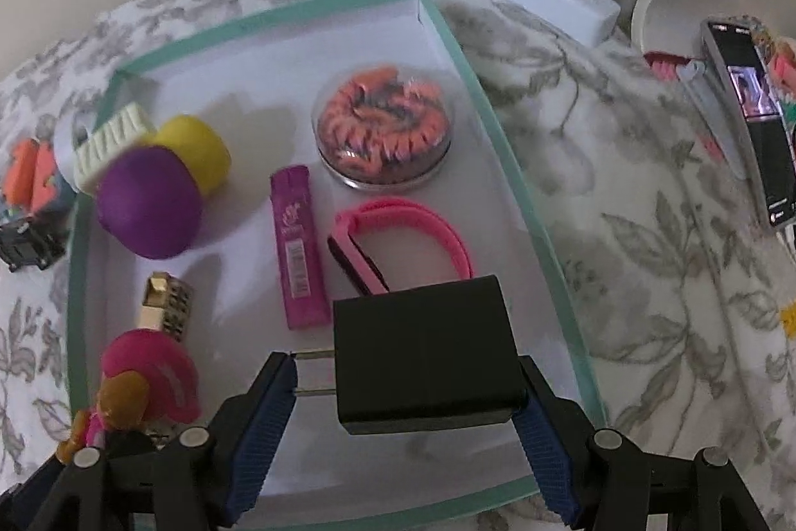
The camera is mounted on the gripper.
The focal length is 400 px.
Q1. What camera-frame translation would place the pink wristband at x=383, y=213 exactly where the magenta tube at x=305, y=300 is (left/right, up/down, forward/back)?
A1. Left: 33 mm, down: 38 mm, back: 10 mm

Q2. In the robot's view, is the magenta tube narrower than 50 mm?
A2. Yes

